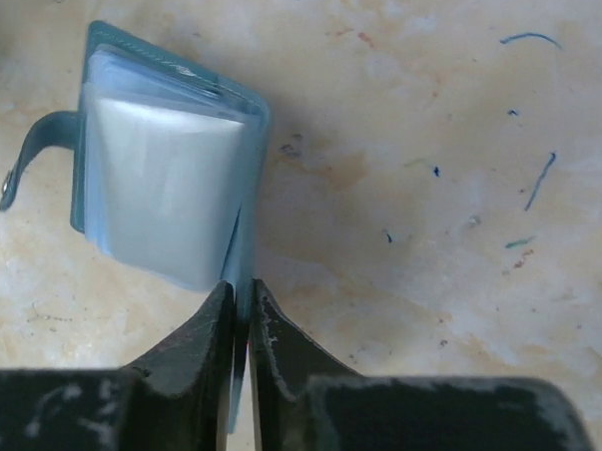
### Next: the spot at pixel x=568, y=227 or the card holder near x=169, y=186, which is closer to the camera?
the card holder near x=169, y=186

### Next: the spot at pixel x=349, y=265 or the spot at pixel x=202, y=180, which is closer to the camera?
the spot at pixel x=202, y=180

